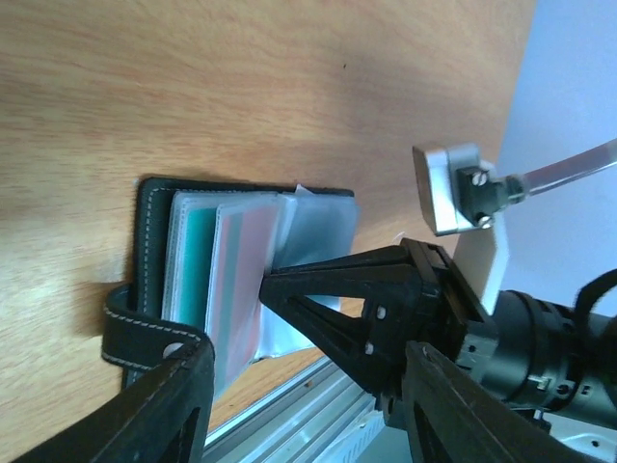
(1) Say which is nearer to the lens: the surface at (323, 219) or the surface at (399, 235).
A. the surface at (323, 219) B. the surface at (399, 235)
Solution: A
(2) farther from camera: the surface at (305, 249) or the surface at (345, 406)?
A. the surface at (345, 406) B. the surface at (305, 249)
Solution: A
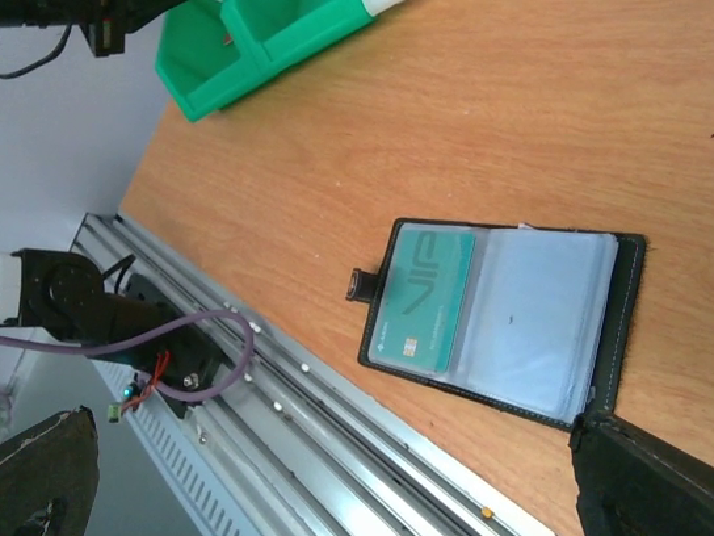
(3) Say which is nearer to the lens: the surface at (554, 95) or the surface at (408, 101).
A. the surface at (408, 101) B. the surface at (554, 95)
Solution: B
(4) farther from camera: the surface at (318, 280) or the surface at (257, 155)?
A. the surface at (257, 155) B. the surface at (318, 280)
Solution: A
